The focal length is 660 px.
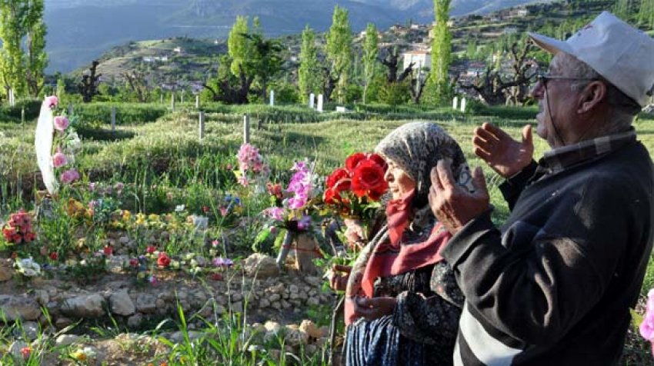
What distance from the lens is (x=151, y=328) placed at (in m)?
4.30

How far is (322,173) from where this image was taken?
28.5ft

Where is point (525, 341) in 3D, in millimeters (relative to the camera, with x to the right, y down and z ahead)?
(478, 382, 1588)

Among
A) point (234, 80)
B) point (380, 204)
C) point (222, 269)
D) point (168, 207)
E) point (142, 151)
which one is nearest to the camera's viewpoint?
point (380, 204)

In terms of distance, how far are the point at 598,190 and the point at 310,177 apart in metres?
2.33

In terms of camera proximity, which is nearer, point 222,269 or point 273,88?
point 222,269

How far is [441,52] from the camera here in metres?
35.3

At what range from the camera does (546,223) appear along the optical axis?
62.7 inches

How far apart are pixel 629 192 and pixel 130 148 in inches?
355

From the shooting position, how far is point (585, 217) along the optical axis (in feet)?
5.00

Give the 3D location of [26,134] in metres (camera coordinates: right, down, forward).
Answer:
(-6.13, -1.00, 13.49)

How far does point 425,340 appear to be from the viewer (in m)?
2.14

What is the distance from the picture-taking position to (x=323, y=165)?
369 inches

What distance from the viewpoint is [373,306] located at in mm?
2244

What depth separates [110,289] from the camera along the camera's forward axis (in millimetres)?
4648

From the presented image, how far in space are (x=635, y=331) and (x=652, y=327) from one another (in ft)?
7.46

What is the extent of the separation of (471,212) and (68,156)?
4864 mm

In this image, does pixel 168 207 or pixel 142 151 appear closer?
pixel 168 207

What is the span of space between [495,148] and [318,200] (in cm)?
162

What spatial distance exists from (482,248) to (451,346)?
71 centimetres

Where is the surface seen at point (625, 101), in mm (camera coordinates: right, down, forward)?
(762, -209, 1689)

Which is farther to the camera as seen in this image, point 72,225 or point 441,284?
point 72,225

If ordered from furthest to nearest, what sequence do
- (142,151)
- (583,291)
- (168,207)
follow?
(142,151) > (168,207) > (583,291)
